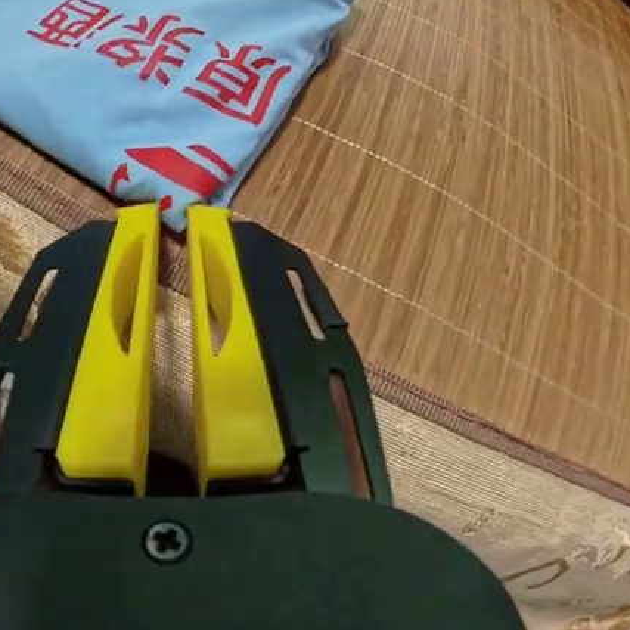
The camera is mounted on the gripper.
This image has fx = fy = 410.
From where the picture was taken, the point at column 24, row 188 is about 20.2 centimeters away.
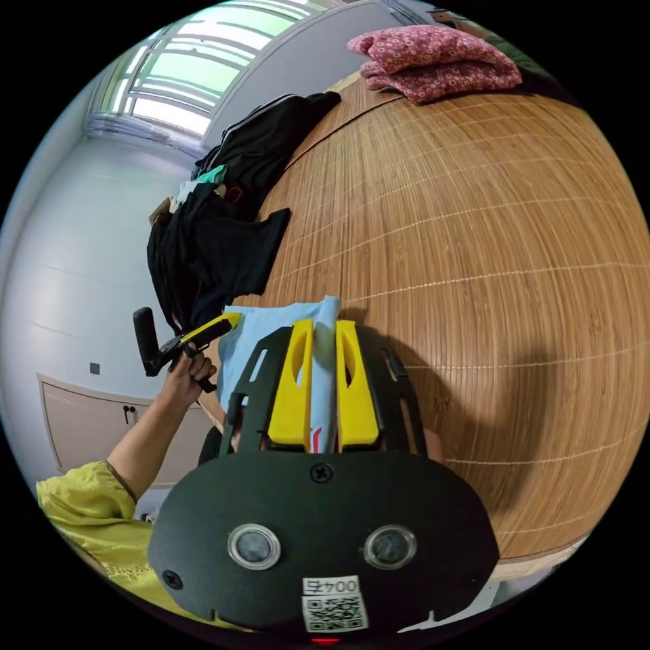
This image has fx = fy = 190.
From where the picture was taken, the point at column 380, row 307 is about 22.0 centimeters away.
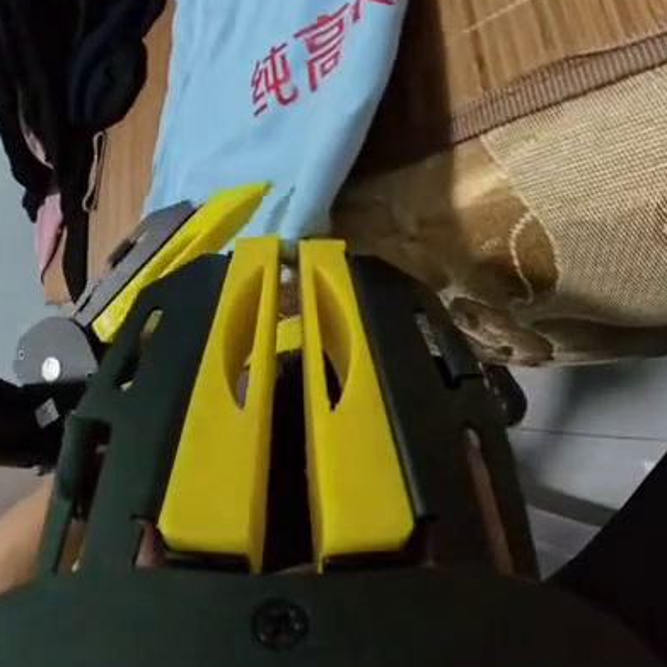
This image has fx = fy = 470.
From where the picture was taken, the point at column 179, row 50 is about 47.0 centimeters away.
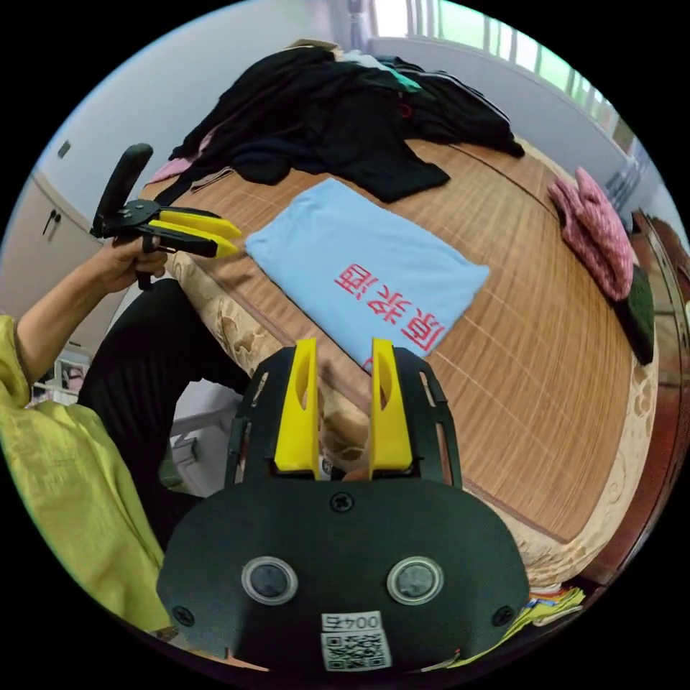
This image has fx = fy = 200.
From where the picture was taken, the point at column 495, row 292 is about 32.5 centimeters away.
